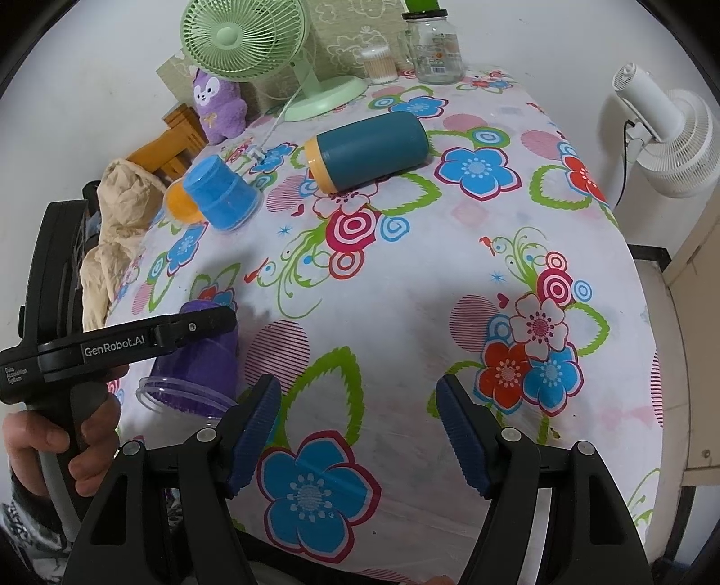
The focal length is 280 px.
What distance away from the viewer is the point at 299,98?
41.7cm

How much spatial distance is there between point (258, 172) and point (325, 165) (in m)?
0.19

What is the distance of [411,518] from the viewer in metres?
0.12

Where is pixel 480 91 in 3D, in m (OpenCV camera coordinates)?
(0.188, -0.331, 0.295)

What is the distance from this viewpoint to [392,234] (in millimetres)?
214

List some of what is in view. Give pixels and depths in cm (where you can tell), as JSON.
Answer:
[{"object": "purple plush toy", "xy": [218, 106], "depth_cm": 42.9}, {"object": "cotton swab pot", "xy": [378, 63]}, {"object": "glass jar", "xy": [434, 45]}, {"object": "white fan", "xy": [666, 135]}, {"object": "green fan", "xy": [252, 50]}]

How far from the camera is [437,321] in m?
0.17

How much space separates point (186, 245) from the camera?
331 mm

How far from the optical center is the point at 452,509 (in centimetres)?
11.8

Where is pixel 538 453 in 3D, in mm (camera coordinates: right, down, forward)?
(54, 43, 61)

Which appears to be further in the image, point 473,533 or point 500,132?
point 500,132

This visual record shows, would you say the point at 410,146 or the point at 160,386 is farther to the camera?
the point at 410,146

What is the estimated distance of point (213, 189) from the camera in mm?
247

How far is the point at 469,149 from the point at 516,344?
0.21 m

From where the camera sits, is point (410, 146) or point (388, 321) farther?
point (410, 146)

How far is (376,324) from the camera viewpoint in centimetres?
18.4

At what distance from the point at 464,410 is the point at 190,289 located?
305 mm

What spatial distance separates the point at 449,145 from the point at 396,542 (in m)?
0.34
